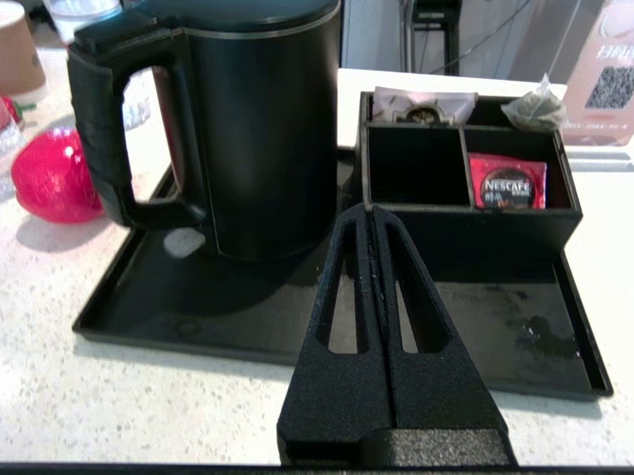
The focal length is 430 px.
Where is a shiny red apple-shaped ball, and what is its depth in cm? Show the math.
Pixel: (56, 193)
Edge pixels: (38, 136), (65, 222)
Size in the image = √((65 - 38)² + (222 - 136)²) = 90 px
Actual size ≈ 7.0 cm
Depth = focal length × actual size / size in the image = 430 × 7.0 / 90 = 33.4 cm
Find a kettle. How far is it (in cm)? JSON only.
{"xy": [241, 55], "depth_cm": 23.2}
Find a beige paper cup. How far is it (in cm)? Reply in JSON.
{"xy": [21, 80], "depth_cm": 47.9}
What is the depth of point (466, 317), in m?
0.323
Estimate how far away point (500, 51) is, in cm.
159.2
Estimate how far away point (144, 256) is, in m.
0.347
